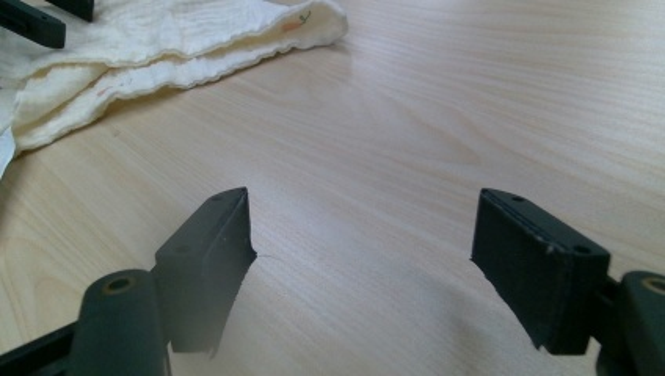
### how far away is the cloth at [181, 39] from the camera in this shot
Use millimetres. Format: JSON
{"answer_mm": 267}

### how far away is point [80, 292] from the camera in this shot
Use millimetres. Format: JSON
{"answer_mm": 155}

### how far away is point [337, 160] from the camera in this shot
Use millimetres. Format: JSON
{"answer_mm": 177}

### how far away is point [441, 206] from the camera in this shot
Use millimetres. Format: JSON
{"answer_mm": 152}

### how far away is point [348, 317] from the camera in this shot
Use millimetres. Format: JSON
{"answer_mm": 130}

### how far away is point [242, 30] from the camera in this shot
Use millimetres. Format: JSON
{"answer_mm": 247}

